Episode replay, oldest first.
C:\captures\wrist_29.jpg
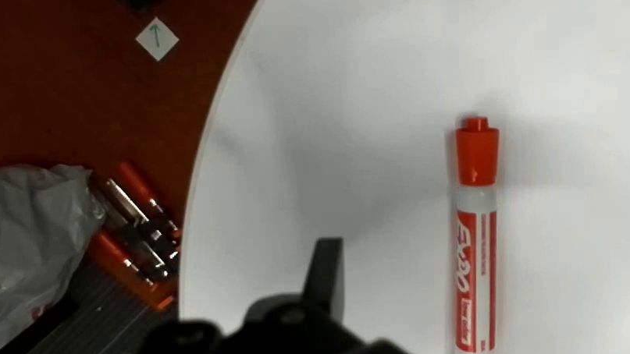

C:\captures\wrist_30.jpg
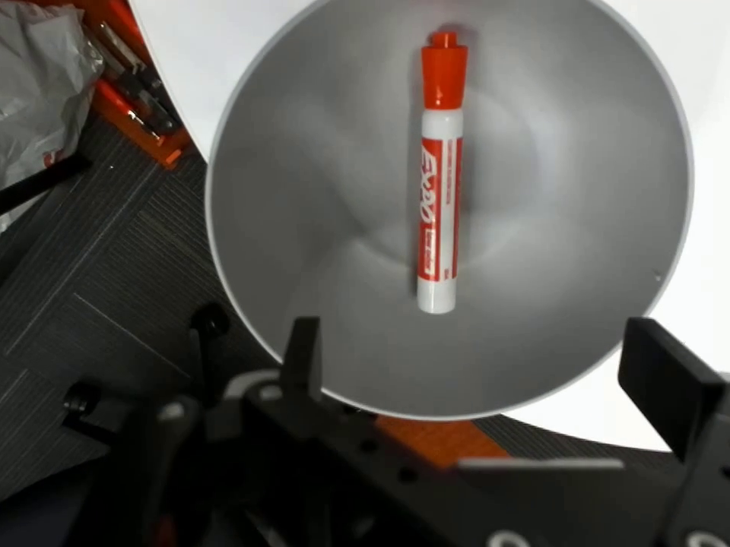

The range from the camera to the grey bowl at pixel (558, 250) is 24.9 cm.
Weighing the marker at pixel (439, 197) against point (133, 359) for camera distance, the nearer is the marker at pixel (439, 197).
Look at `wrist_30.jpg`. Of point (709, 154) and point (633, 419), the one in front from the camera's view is point (709, 154).
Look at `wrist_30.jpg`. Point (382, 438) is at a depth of 9.3 cm.
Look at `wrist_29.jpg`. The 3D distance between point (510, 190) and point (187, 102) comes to 78.1 cm.
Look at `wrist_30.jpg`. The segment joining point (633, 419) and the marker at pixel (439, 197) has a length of 18.6 cm.
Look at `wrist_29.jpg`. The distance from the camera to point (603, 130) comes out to 23.1 cm.
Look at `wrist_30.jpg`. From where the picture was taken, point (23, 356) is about 120.1 cm away.
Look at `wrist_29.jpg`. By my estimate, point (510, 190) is 24.1 cm from the camera.
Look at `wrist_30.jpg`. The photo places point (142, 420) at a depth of 10.4 cm.
